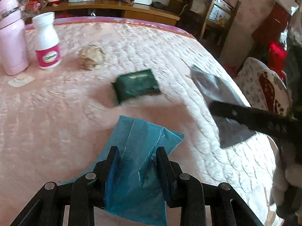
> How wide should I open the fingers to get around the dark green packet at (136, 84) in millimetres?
39 mm
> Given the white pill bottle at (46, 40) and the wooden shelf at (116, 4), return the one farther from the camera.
The wooden shelf
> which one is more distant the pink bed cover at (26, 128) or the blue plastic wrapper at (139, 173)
The pink bed cover
